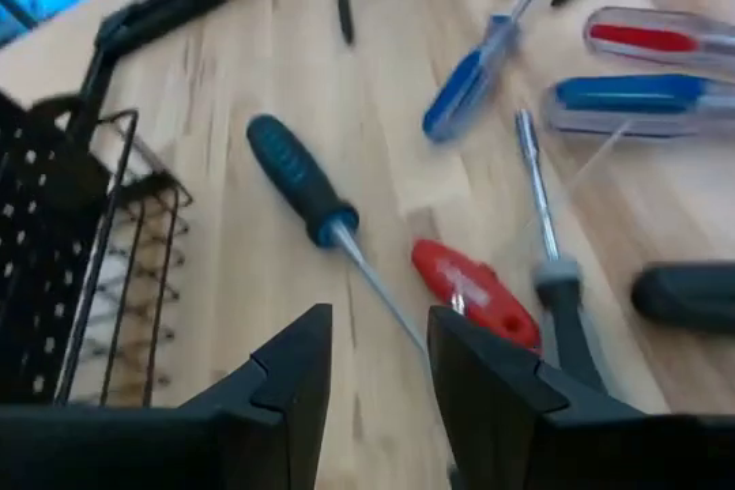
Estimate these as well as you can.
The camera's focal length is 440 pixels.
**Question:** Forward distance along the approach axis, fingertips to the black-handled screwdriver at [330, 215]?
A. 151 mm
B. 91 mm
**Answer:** A.

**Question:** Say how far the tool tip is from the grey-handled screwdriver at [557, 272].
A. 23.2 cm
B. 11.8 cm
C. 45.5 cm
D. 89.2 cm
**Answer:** B.

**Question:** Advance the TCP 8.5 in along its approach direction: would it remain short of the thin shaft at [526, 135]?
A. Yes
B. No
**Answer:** B.

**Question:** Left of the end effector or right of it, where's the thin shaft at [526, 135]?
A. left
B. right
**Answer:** B.

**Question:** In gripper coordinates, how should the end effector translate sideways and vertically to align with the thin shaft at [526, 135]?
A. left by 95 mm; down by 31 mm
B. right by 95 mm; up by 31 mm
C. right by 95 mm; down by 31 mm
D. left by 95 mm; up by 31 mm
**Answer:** B.

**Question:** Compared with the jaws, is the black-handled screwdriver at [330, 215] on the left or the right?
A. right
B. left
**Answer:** B.

